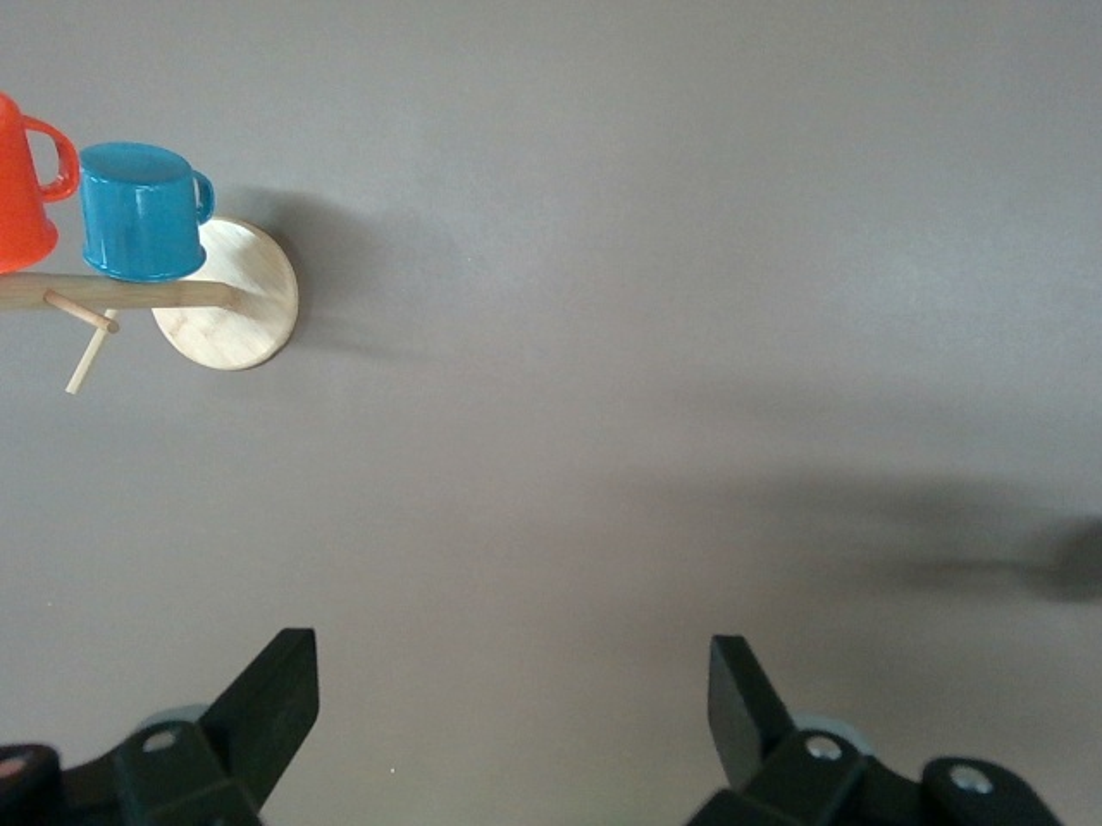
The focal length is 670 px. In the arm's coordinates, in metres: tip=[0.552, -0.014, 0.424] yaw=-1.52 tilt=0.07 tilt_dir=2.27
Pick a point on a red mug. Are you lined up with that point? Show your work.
Red mug: at (28, 233)
Spot straight below the gripper: (572, 427)
Offset right in the image ≈ -0.258 m
Offset up in the image ≈ 0.136 m
Image right, in the arm's axes = (cos(yaw), sin(yaw)) = (cos(-1.52), sin(-1.52)) = (0.051, -0.999)
Image up, in the arm's axes = (-sin(yaw), cos(yaw)) = (0.999, 0.051)
Move = offset right × image right + offset up × image up = -0.258 × (0.051, -0.999) + 0.136 × (0.999, 0.051) = (0.123, 0.265) m
Goal = tip + move = (0.552, -0.014) + (0.123, 0.265) = (0.675, 0.251) m
Length of the move = √(0.123² + 0.265²) = 0.292 m
Lined up (within 0.02 m)? 0.292 ≥ 0.02, so no
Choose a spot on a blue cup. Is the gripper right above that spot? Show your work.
Blue cup: at (147, 202)
Spot straight below the gripper: (572, 427)
Offset right in the image ≈ -0.265 m
Offset up in the image ≈ 0.171 m
Image right, in the arm's axes = (cos(yaw), sin(yaw)) = (cos(-1.52), sin(-1.52)) = (0.051, -0.999)
Image up, in the arm's axes = (-sin(yaw), cos(yaw)) = (0.999, 0.051)
Move = offset right × image right + offset up × image up = -0.265 × (0.051, -0.999) + 0.171 × (0.999, 0.051) = (0.157, 0.273) m
Goal = tip + move = (0.552, -0.014) + (0.157, 0.273) = (0.709, 0.259) m
Length of the move = √(0.157² + 0.273²) = 0.315 m
Lined up (within 0.02 m)? 0.315 ≥ 0.02, so no
